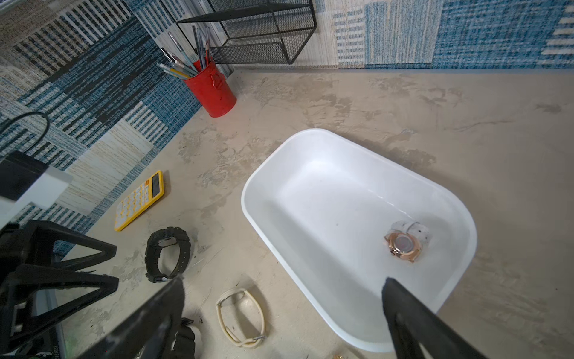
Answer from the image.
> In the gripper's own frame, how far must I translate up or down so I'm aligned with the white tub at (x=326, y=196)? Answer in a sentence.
You'd move 7.8 cm down.
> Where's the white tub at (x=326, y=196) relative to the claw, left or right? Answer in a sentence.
For the white tub, it's right.
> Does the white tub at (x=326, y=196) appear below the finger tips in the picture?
No.
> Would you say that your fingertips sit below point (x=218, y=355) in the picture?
No.
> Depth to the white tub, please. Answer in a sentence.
It's 31.8 cm away.
